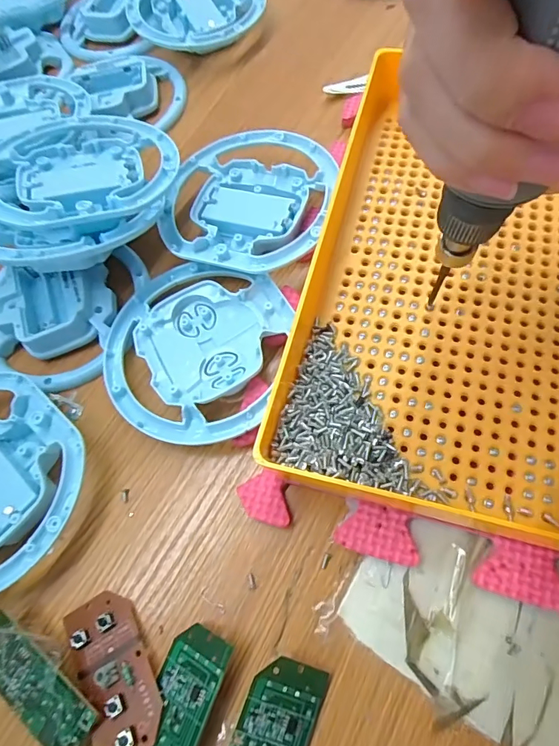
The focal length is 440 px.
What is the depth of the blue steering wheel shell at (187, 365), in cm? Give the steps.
Edge pixels: (108, 332), (288, 332)
Physical size ≈ 9.5 cm
Size in pixels = 288 - 108 = 180 px
Depth = focal length × physical size / size in pixels = 440 × 9.5 / 180 = 23.2 cm
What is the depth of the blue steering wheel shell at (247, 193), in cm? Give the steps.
Edge pixels: (167, 201), (329, 201)
Physical size ≈ 9.5 cm
Size in pixels = 329 - 167 = 162 px
Depth = focal length × physical size / size in pixels = 440 × 9.5 / 162 = 25.8 cm
